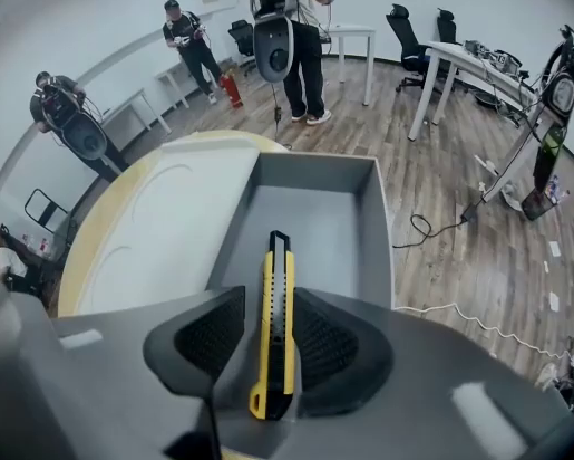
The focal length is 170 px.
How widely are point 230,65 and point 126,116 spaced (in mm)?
2111

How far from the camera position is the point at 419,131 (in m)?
1.073

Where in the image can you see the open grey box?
[319, 211]

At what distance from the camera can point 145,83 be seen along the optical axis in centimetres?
144.7

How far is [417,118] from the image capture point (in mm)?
897

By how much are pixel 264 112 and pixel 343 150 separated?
997mm

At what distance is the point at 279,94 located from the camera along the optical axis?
5.319 feet

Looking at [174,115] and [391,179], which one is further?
[174,115]

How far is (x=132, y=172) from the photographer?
0.969 ft

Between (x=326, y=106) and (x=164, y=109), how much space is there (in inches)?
103.52

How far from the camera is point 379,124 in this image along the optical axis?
3.792 ft

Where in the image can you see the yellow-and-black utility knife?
(276, 262)

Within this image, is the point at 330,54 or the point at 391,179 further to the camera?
the point at 330,54

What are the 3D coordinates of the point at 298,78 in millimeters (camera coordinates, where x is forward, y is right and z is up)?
(971, 109, 1122)

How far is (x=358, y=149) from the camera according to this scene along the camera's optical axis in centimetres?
107.4

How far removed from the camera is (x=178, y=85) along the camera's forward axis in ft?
6.085

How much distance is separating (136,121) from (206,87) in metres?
1.309

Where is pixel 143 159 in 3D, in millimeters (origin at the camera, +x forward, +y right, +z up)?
(308, -356, 167)

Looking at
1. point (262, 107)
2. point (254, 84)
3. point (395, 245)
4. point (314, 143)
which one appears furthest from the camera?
point (254, 84)
